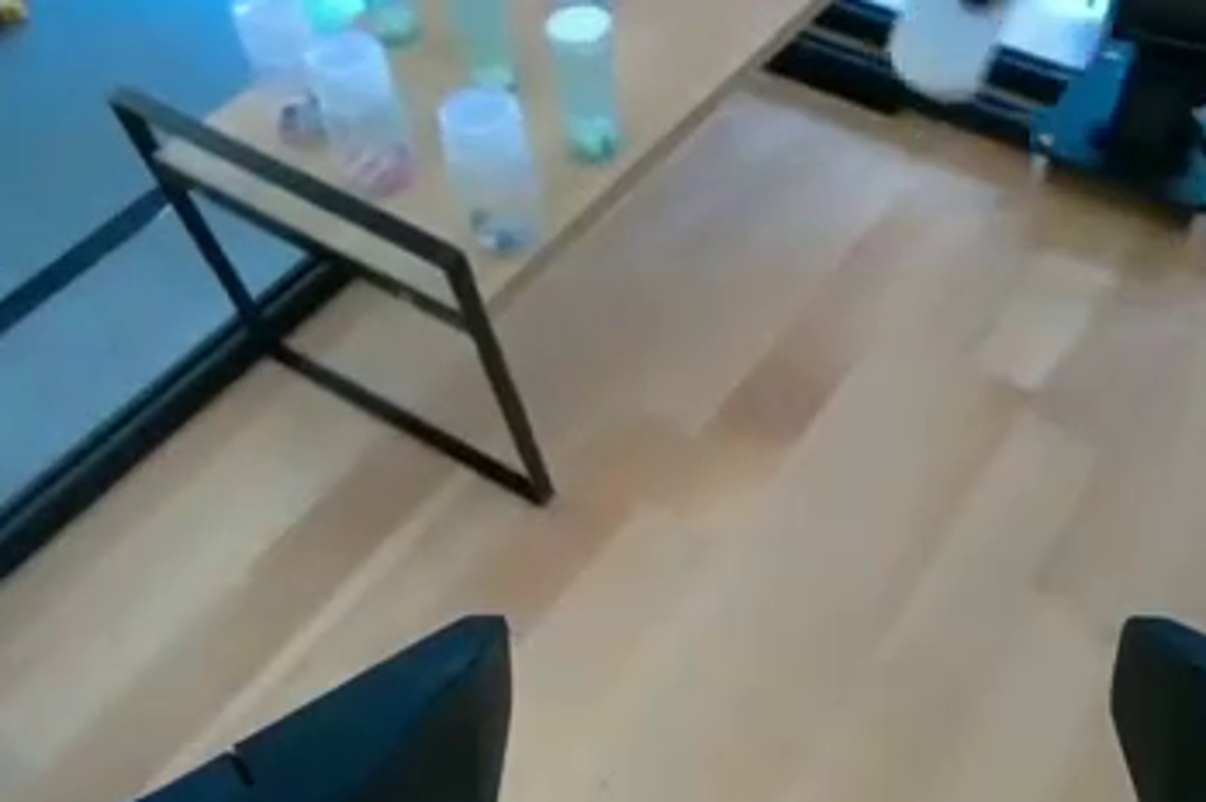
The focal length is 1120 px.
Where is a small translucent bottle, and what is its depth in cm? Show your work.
Position in the image: (478, 115)
Opposite edges: (472, 90), (511, 252)
Size in pixels = √((511 - 472)² + (252 - 90)²) = 167 px
Physical size ≈ 6.7 cm
Distance from the camera = focal length × physical size / size in pixels = 1120 × 6.7 / 167 = 44.9 cm
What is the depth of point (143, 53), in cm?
236.6
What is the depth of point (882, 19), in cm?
77.5
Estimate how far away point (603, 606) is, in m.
0.538
